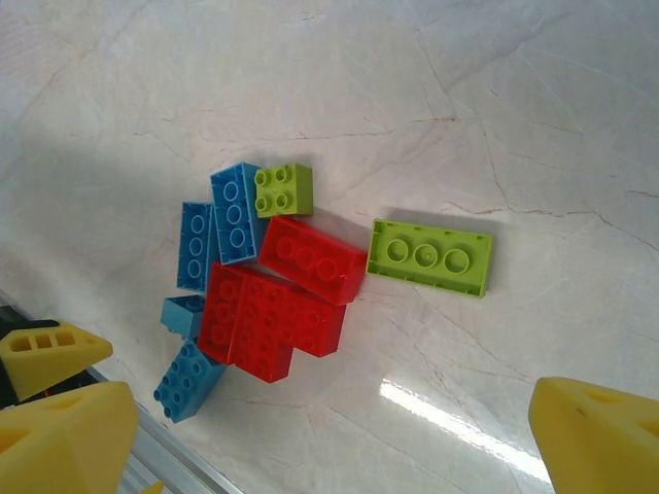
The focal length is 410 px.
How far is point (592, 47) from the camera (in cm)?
18.5
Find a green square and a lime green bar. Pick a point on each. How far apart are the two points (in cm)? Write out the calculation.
Green square: pixel (284, 187), depth ≈ 25.2 cm
Lime green bar: pixel (428, 256), depth ≈ 21.5 cm
Gap across the image ≈ 9.1 cm
Depth gap = 25.2 - 21.5 = 3.7 cm
Distance = √(gap across the image² + depth gap²) = √(9.1² + 3.7²) = 9.8 cm
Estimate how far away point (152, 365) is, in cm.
34.6
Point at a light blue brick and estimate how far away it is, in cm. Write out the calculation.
Position in the image: (193, 375)
Edges: (168, 371), (206, 397)
Apparent size = √((206 - 168)² + (397 - 371)²) = 46 px
Actual size ≈ 3.4 cm
Distance from the camera = focal length · actual size / apparent size = 410 · 3.4 / 46 = 30.3 cm
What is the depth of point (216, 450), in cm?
30.5
